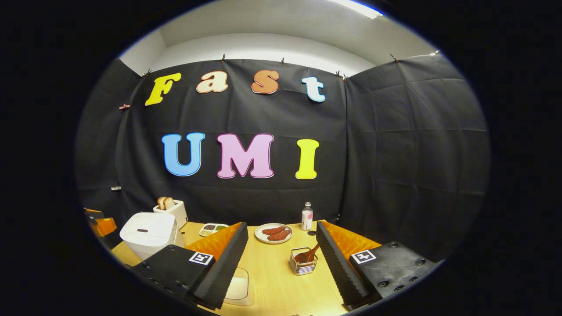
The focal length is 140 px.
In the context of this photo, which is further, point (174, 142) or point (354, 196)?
point (354, 196)

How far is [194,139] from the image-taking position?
2.480 ft

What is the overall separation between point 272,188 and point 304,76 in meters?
1.153

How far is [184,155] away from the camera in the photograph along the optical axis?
735 mm

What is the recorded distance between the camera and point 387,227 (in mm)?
624

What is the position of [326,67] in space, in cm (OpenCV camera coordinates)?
(52.2, -125.8, 124.2)

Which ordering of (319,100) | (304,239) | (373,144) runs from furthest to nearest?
(319,100) → (373,144) → (304,239)

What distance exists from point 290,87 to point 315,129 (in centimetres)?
44.3

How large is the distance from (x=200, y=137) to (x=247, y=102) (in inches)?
15.89

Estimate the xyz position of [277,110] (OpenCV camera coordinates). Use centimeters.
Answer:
(-3.2, -41.3, 94.5)

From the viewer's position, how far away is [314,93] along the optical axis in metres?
1.081

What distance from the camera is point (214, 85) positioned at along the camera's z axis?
0.779 m

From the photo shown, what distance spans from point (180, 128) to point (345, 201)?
4.450 ft

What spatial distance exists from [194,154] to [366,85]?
5.129 feet

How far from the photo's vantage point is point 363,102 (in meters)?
1.011

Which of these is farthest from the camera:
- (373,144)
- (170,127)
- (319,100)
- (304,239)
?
(319,100)

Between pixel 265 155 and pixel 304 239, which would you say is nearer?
pixel 304 239

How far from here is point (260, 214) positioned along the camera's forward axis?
0.877 meters

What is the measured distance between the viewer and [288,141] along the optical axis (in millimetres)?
960

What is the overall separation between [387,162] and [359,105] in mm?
658

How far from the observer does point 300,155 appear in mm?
985

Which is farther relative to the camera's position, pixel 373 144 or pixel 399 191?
pixel 373 144

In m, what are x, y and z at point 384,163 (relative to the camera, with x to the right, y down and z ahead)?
(0.705, 0.019, 0.785)
